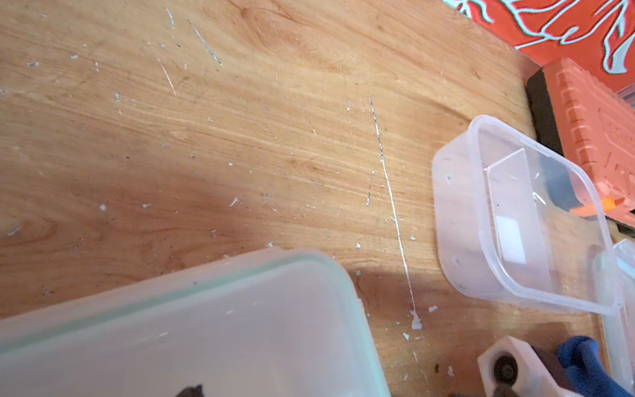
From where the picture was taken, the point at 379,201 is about 26.4 cm away.
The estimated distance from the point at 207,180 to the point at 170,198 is 2.3 cm.
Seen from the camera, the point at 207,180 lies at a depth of 20.3 cm.
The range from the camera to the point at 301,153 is 24.2 cm.
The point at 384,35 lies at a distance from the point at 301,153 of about 17.4 cm.
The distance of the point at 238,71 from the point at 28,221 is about 14.3 cm.
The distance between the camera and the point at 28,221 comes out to 15.8 cm.
